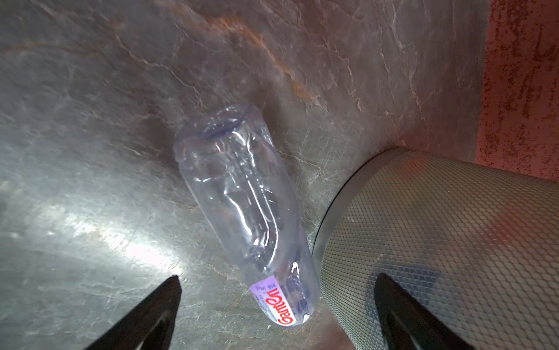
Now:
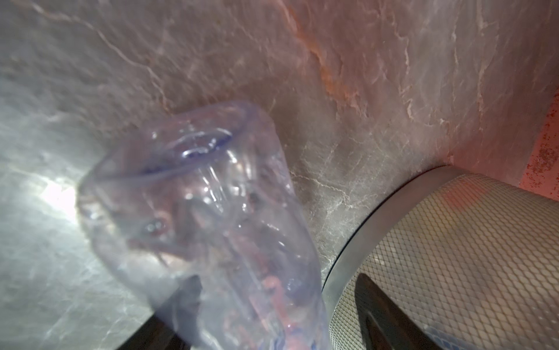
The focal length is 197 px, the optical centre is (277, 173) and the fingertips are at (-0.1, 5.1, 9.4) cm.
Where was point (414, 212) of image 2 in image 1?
[373, 180]
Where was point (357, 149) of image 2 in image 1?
[324, 134]
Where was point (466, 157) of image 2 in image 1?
[416, 141]
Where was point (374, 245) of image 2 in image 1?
[345, 207]
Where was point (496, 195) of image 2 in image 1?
[437, 165]
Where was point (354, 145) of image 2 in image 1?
[321, 131]
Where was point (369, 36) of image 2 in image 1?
[321, 60]
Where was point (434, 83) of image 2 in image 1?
[374, 86]
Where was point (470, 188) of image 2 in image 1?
[415, 161]
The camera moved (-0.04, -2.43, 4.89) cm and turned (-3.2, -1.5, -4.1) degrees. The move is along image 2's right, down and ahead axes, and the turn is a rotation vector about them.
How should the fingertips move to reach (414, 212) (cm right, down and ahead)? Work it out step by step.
Same point in image 1: (373, 180)
Lens distortion: small
Corrected for the turn = (373, 180) rotated by (3.2, 1.5, 4.1) degrees = (379, 176)
Disparity in y = 176 - 212 = -36 px
Pixels from centre = 176 - 173 = 3 px
Depth = (focal length × move down - pixels from centre × move ahead) / disparity = (197 × (-2.43) - 3 × 4.89) / (-36) = (-478.71 - 14.67) / (-36) = -493.38 / (-36) = 13.7 cm
Right of the camera ≈ 9.6 cm
Down from the camera ≈ 2.5 cm
From the fingertips = (right, down, depth) - fingertips = (9.6, 2.5, 13.7) - (-0.1, 5.1, 9.4) = (9.7, -2.6, 4.3) cm
Between the fingers? no
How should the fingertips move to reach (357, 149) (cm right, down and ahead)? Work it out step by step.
Same point in image 1: (324, 134)
Lens distortion: small
Corrected for the turn = (324, 134) rotated by (3.2, 1.5, 4.1) degrees = (333, 126)
Disparity in x = 333 - 357 = -24 px
Pixels from centre = 333 - 277 = 56 px
Depth = (focal length × move right - pixels from centre × move ahead) / disparity = (197 × (-0.04) - 56 × 4.89) / (-24) = (-7.88 - 273.84) / (-24) = -281.72 / (-24) = 11.7 cm
Right of the camera = (x - centre x) × depth / focal length = (357 - 277) × 11.7 / 197 = 4.8 cm
Down from the camera = (y - centre y) × depth / focal length = (149 - 173) × 11.7 / 197 = -1.4 cm
From the fingertips = (right, down, depth) - fingertips = (4.8, -1.4, 11.7) - (-0.1, 5.1, 9.4) = (4.9, -6.5, 2.3) cm
Between the fingers? no
